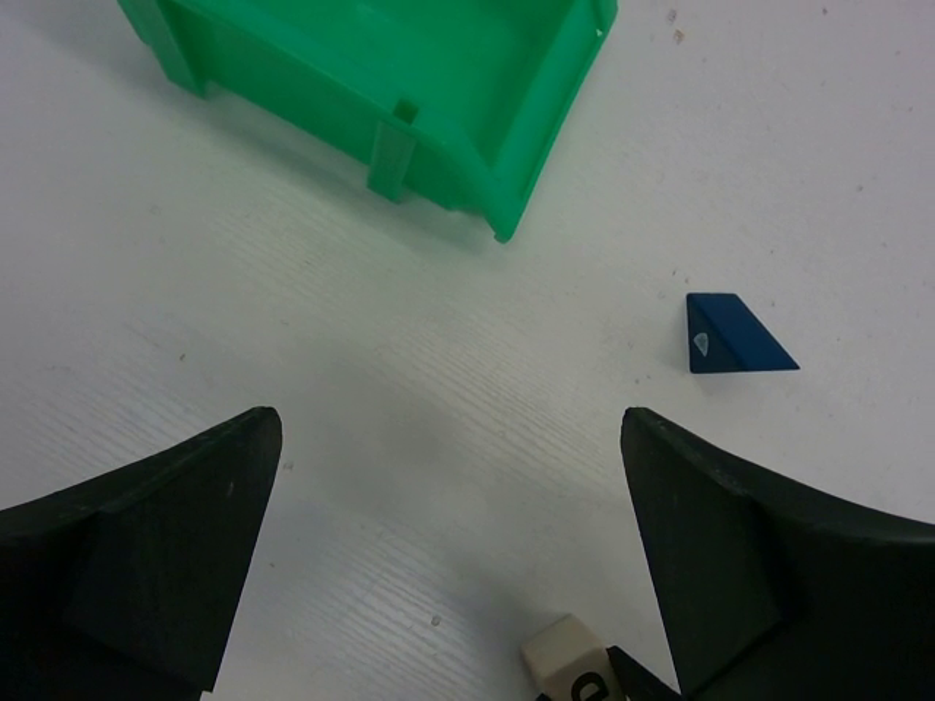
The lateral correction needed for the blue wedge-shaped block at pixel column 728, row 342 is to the right.
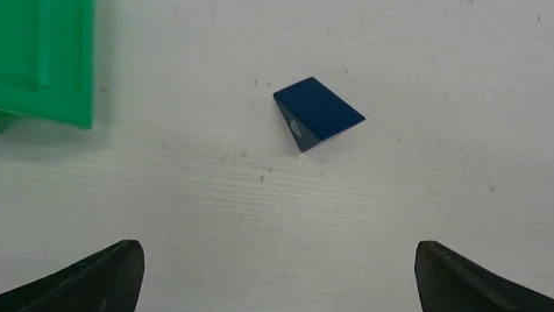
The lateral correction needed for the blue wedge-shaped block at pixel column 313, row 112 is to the right.
